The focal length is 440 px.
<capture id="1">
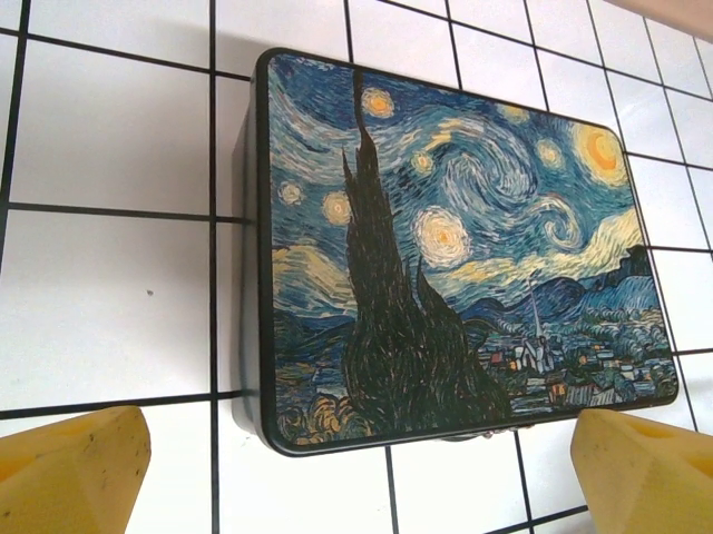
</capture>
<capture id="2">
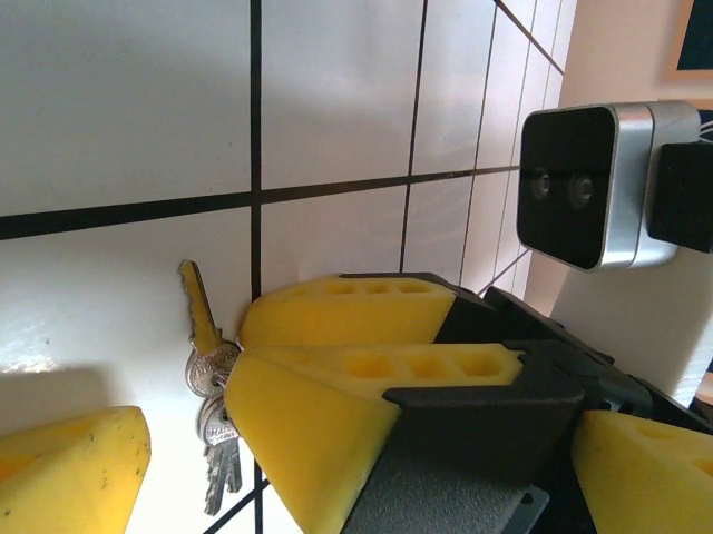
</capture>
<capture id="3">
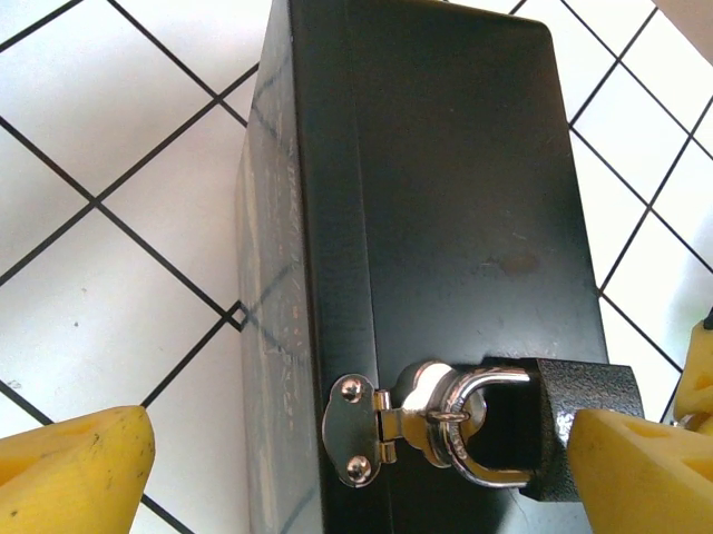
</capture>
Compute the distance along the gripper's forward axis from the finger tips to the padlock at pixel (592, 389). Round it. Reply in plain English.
1 cm in the pointing direction.
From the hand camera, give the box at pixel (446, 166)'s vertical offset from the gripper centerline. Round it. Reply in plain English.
Go 4 cm up.
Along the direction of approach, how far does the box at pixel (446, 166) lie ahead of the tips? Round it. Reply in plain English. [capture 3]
Around 5 cm forward.
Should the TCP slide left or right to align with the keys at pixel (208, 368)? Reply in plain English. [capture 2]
The answer is left.
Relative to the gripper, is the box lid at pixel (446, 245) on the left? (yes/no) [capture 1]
no
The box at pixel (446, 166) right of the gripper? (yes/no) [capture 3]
yes
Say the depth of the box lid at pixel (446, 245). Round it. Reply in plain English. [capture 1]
About 21 cm from the camera.
